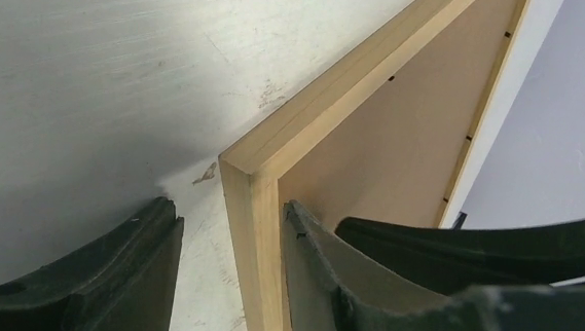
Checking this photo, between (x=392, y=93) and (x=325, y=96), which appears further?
(x=392, y=93)

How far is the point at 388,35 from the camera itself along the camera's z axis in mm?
214

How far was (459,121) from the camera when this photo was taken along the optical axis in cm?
42.4

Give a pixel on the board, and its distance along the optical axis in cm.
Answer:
(414, 130), 31.6 cm

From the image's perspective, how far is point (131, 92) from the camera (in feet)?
0.367

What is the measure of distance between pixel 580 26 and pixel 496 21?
0.405 m

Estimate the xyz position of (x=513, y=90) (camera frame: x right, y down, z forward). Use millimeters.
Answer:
(312, -107, 666)

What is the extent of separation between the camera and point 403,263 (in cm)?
23.6

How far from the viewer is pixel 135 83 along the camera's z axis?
0.112 meters

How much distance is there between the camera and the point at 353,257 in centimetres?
9.5

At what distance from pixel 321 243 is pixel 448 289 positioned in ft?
0.494

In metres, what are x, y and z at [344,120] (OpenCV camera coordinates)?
(0.023, -0.020, 0.206)

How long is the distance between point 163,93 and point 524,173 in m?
0.788

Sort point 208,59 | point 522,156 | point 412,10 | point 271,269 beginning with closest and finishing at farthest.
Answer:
point 208,59 < point 271,269 < point 412,10 < point 522,156

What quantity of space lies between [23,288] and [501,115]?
702mm

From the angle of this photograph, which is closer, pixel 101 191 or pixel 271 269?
pixel 101 191

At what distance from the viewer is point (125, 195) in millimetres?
129

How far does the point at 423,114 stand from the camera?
0.313m
